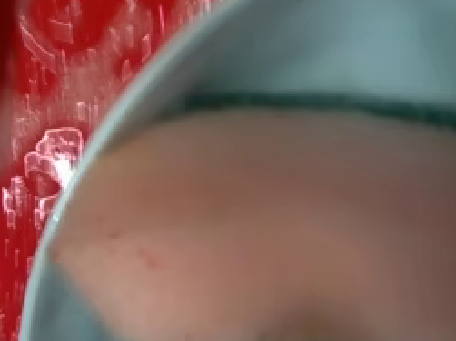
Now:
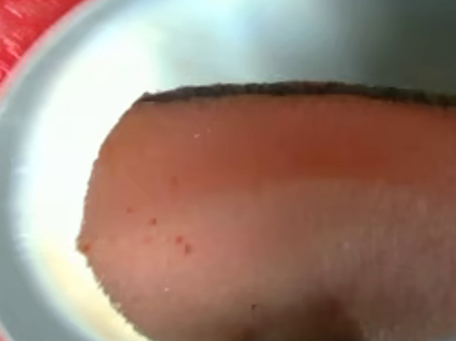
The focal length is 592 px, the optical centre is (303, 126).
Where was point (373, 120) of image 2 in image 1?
moved
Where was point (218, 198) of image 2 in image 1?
moved
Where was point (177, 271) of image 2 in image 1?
moved
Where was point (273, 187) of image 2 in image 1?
moved
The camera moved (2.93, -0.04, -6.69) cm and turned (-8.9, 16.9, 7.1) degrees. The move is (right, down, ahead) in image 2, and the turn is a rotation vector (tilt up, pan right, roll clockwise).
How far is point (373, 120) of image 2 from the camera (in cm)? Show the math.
In image 1: it moved, so can't triangulate
Depth by eye ~ 8.4 cm
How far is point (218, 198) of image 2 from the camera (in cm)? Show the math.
In image 1: it moved, so can't triangulate
Depth by eye ~ 7.8 cm
